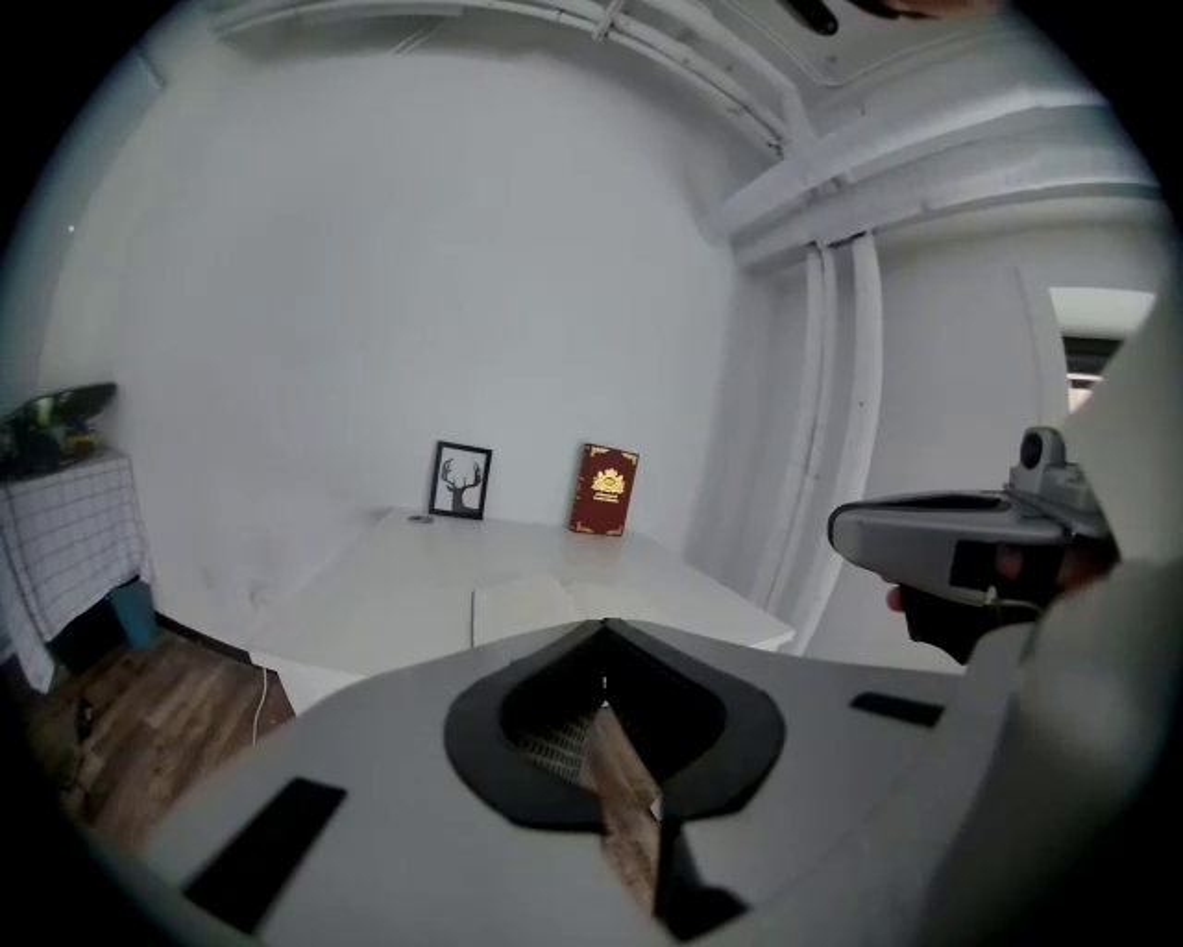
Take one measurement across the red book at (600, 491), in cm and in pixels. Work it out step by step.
True span ≈ 17.9 cm
Edges: (575, 486), (629, 497)
Apparent span = √((629 - 575)² + (497 - 486)²) = 55 px
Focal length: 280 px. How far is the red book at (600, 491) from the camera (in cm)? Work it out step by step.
Distance from the camera = focal length · true span / apparent span = 280 · 17.9 / 55 = 91.1 cm
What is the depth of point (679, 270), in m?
0.887
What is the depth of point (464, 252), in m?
0.633
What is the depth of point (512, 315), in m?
0.720
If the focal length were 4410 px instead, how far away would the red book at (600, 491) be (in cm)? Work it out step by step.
Distance from the camera = focal length · true span / apparent span = 4410 · 17.9 / 55 = 1435.3 cm
